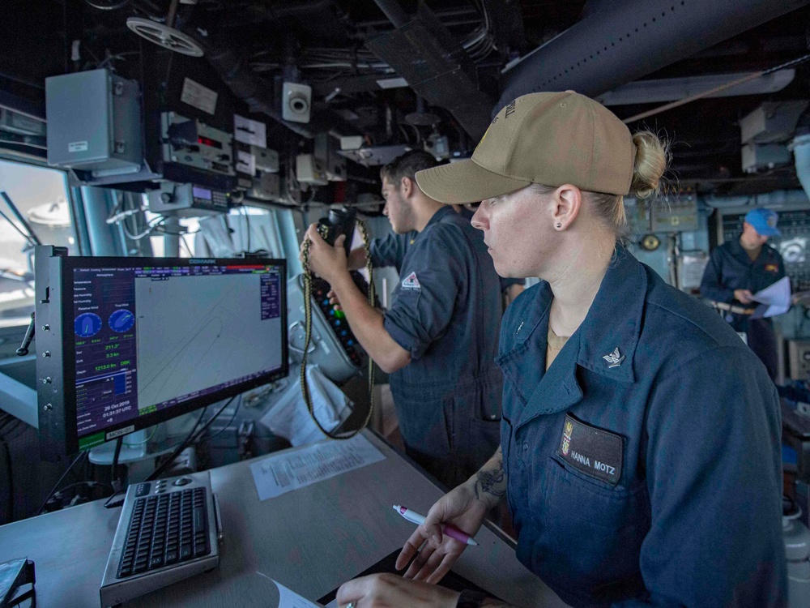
(1) distance camera the printed document on desk at (312, 465)
Give it in inches.
Solution: The estimated depth of the printed document on desk at (312, 465) from the camera is 41.4 in.
(2) Of the gold lanyard and the computer monitor, which lies nearer to the camera?
Solution: In this photo, of the gold lanyard and the computer monitor, the one closer to the camera is the computer monitor.
(3) How far does the printed document on desk at (312, 465) sit from the computer monitor at (149, 341), in inches?
Solution: A straight line from the computer monitor at (149, 341) to the printed document on desk at (312, 465) would be 15.2 in long.
